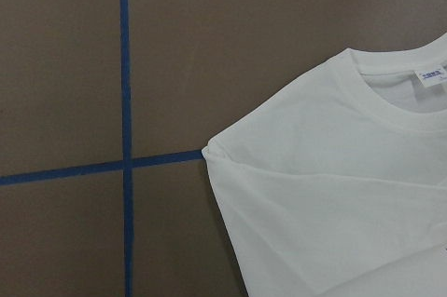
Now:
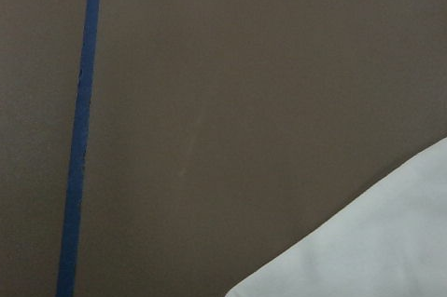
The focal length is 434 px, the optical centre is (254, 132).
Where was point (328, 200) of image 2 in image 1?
[259, 96]
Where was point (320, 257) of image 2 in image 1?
[255, 123]
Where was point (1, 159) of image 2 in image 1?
[81, 79]
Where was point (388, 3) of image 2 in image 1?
out of view
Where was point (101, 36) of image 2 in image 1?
[130, 7]
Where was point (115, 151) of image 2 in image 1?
[146, 73]
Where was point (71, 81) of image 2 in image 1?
[115, 34]
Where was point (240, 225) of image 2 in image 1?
[215, 109]
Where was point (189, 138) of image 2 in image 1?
[187, 66]
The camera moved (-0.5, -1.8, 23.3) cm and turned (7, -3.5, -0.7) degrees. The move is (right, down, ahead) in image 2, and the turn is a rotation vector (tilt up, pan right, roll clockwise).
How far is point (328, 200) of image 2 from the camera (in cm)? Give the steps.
In image 1: (259, 96)
Lens distortion: small
Corrected for the turn = (259, 96) rotated by (-7, 3.5, 0.7) degrees = (286, 149)
Disparity in y = 149 − 200 = -51 px
Pixels from centre = 149 − 132 = 17 px
Depth = (focal length × move down − pixels from centre × move ahead) / disparity = (434 × (-1.8) − 17 × 23.3) / (-51) = (-781.2 − 396.1) / (-51) = -1177.3 / (-51) = 23.1 cm
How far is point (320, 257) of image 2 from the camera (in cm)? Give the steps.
In image 1: (255, 123)
Lens distortion: small
Corrected for the turn = (255, 123) rotated by (-7, 3.5, 0.7) degrees = (281, 176)
Disparity in y = 176 − 257 = -81 px
Pixels from centre = 176 − 132 = 44 px
Depth = (focal length × move down − pixels from centre × move ahead) / disparity = (434 × (-1.8) − 44 × 23.3) / (-81) = (-781.2 − 1025.2) / (-81) = -1806.4 / (-81) = 22.3 cm
